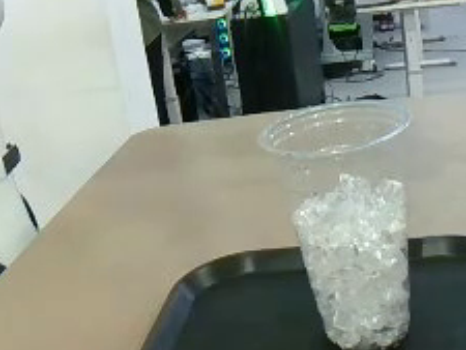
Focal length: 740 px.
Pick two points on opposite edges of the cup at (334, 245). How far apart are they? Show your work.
Real span ≈ 15.5 cm
Opposite edges: (334, 104), (334, 342)
Span in pixels = 342 − 104 = 238 px
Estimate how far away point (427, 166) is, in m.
0.776
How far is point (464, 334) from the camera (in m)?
0.481
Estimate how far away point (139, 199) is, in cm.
78.1
